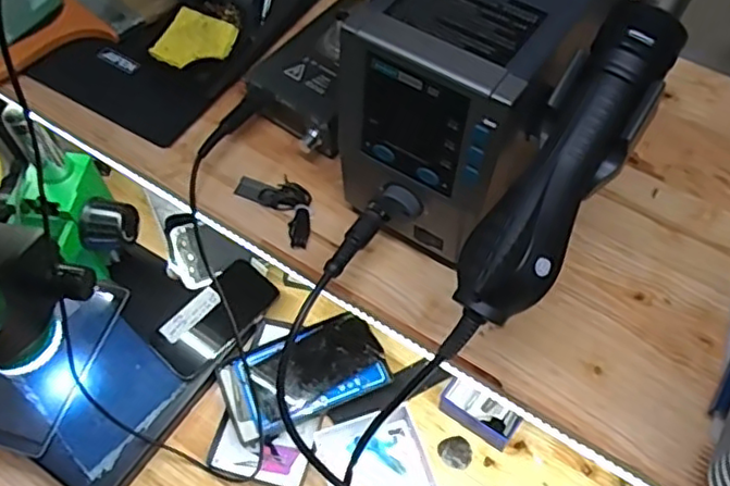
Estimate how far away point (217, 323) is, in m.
0.767
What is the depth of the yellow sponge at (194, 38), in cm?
56.2
